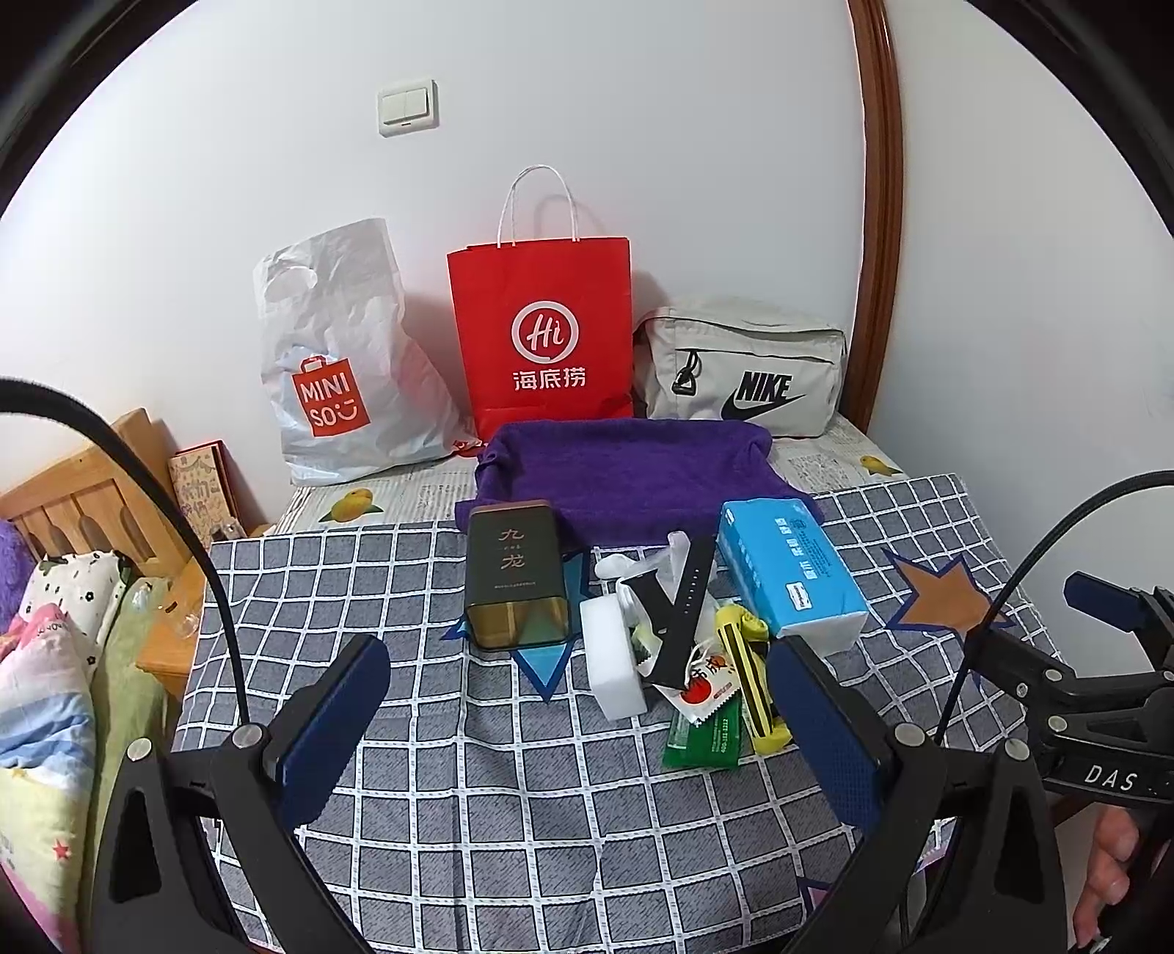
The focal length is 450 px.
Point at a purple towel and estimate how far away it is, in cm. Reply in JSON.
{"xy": [632, 470], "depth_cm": 55.4}
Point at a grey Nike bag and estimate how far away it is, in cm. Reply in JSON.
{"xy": [742, 368], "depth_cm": 57.8}
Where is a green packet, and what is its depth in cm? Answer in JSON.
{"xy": [701, 734], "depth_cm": 28.3}
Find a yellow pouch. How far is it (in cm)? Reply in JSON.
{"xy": [749, 676], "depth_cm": 25.9}
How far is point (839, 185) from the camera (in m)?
0.548
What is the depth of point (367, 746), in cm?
27.5
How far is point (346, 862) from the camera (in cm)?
20.2
